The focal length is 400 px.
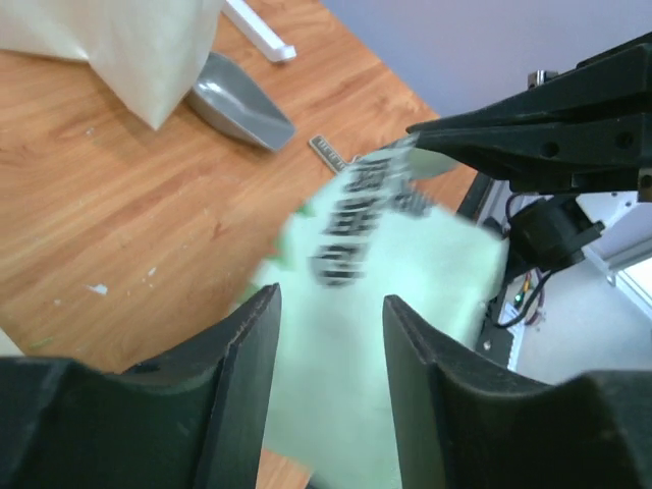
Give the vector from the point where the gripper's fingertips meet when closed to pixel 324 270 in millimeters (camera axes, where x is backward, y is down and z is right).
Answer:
(-50, -7, -3)

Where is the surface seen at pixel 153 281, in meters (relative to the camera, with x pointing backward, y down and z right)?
(-0.333, 0.028, -0.150)

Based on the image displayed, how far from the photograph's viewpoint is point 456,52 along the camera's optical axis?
0.720 m

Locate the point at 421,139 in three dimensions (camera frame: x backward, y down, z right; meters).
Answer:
(-0.237, -0.065, 0.053)

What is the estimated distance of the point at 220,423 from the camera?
0.076 metres

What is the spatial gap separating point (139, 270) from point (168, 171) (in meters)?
0.111

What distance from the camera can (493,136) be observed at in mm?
217

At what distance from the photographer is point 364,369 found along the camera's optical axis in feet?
0.581

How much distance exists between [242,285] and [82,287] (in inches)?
5.09

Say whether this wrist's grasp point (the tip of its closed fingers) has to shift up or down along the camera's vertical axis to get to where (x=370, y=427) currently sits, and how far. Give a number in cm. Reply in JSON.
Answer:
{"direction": "down", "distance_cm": 6.0}

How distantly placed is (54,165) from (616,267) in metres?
0.915

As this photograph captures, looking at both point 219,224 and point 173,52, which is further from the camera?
point 219,224

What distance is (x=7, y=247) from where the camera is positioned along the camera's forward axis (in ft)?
0.956

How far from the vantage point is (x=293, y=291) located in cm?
19.4

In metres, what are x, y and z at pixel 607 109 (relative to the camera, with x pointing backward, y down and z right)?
(-0.189, -0.067, 0.132)

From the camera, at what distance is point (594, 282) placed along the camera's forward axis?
0.721m

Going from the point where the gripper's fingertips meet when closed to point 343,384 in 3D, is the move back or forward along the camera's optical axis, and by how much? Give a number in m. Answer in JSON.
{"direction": "forward", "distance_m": 0.028}

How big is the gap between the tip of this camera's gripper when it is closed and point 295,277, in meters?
0.052

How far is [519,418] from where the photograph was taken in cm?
4.7

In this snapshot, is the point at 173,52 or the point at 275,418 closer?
the point at 275,418

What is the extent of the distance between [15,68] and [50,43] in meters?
0.039

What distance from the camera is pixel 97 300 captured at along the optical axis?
1.000ft

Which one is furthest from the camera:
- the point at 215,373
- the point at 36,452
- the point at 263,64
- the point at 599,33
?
the point at 599,33

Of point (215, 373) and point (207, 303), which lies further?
point (207, 303)

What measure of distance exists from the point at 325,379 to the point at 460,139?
15.1 centimetres

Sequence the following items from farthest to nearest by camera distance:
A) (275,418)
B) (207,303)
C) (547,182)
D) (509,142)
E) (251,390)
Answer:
(207,303) > (547,182) > (509,142) > (275,418) > (251,390)

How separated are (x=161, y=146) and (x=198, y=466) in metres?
0.390
